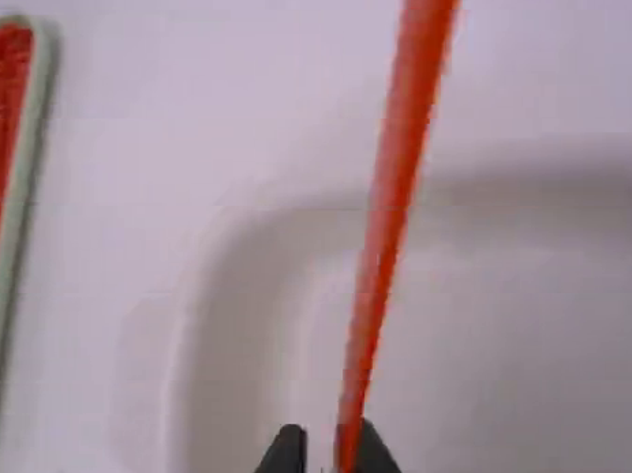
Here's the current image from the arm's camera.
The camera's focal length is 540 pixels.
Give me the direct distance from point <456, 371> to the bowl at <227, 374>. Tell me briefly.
Point <456, 371> and the bowl at <227, 374> sit about 3.1 inches from each other.
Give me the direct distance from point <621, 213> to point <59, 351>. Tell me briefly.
Point <621, 213> and point <59, 351> sit about 9.6 inches from each other.
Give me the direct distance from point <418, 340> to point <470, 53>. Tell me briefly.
Point <418, 340> and point <470, 53> sit about 4.3 inches from each other.
